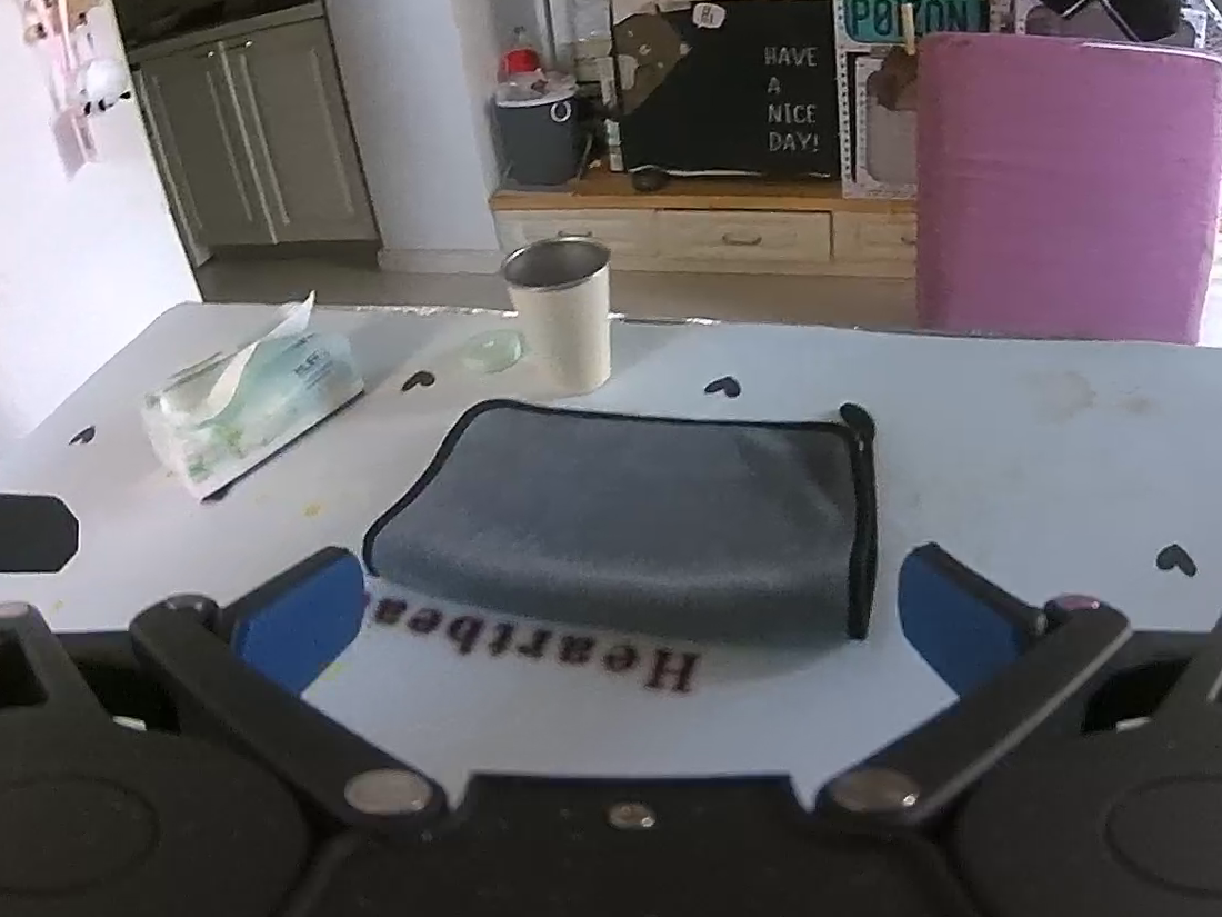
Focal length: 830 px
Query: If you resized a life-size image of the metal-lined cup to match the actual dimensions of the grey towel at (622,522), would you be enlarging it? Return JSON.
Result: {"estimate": "yes"}
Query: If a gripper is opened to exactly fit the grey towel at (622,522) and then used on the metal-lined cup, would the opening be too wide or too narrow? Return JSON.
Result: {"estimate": "too wide"}
